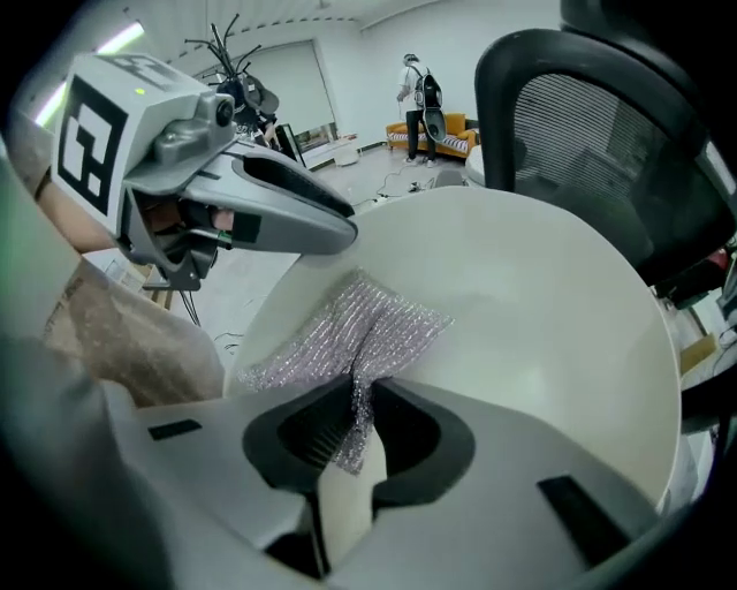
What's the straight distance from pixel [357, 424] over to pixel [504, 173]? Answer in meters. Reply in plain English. I'd say 0.280 metres.
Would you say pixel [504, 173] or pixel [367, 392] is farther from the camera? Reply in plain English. It would be pixel [504, 173].
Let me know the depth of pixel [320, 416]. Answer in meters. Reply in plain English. The camera is 0.073 metres from pixel [320, 416].
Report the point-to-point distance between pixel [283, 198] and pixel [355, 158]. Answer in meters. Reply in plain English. It's about 3.602 metres.
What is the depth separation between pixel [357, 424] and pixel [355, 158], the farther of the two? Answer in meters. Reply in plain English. About 2.654 metres.
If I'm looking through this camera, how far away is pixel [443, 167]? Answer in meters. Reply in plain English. Estimated at 2.123 metres.
